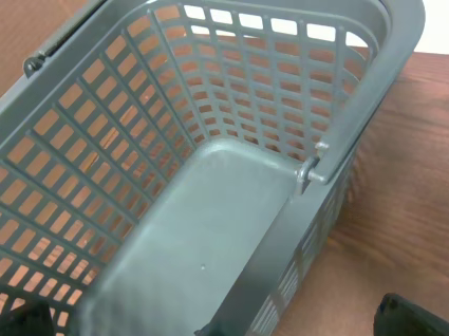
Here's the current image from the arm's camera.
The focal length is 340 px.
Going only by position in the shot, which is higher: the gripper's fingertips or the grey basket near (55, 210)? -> The grey basket near (55, 210).
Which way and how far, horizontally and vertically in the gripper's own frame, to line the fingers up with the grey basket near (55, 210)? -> 6.8 in left, 4.5 in down.
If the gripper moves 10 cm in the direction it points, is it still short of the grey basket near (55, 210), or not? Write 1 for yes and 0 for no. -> 1
